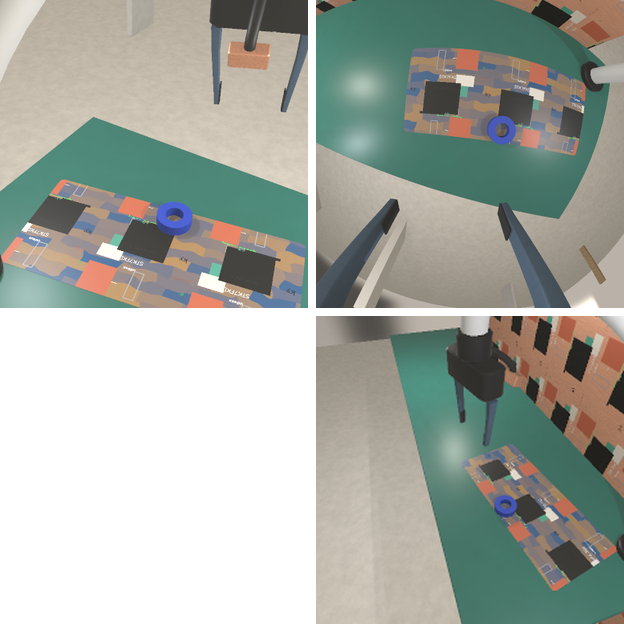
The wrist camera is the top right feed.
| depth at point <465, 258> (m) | 1.69 |
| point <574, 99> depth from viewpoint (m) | 0.31 |
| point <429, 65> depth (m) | 0.29 |
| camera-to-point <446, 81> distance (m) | 0.30 |
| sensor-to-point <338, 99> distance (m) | 0.30 |
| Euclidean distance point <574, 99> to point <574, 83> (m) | 0.04 |
